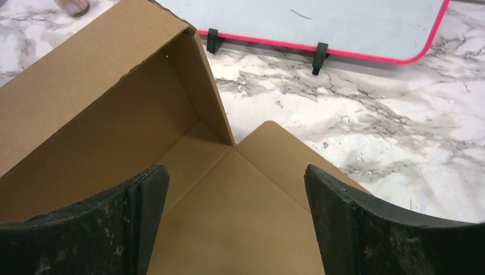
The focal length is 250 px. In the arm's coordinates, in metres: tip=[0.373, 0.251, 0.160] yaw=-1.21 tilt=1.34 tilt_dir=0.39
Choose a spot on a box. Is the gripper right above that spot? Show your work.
Box: pixel (111, 109)
Where the gripper would land: (254, 213)
Error right in the image ≈ -0.114 m
Error up in the image ≈ 0.070 m
Image right, in the arm's axes = (cos(yaw), sin(yaw)) = (cos(-1.21), sin(-1.21)) = (0.353, -0.936)
Image up, in the arm's axes = (-sin(yaw), cos(yaw)) = (0.936, 0.353)
Move = error right × image right + error up × image up = -0.114 × (0.353, -0.936) + 0.070 × (0.936, 0.353) = (0.025, 0.131) m
Goal = tip + move = (0.373, 0.251) + (0.025, 0.131) = (0.398, 0.382) m
Length of the move = √(0.025² + 0.131²) = 0.133 m
Lined up (within 0.02 m)? 0.133 ≥ 0.02, so no
